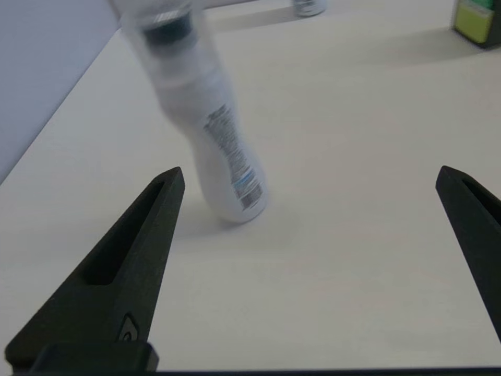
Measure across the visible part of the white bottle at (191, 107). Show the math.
Actual span ≈ 4.0 cm
Edges: (166, 116), (233, 92)
Span in pixels = √((233 − 166)² + (116 − 92)²) = 71 px
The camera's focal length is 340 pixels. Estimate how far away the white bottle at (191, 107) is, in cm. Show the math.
Distance from the camera = focal length × actual span / span in pixels = 340 × 4.0 / 71 = 19.2 cm
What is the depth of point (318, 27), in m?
0.45
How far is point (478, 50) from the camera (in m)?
0.35
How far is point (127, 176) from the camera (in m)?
0.32
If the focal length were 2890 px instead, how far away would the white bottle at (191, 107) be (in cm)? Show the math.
Distance from the camera = focal length × actual span / span in pixels = 2890 × 4.0 / 71 = 162.8 cm
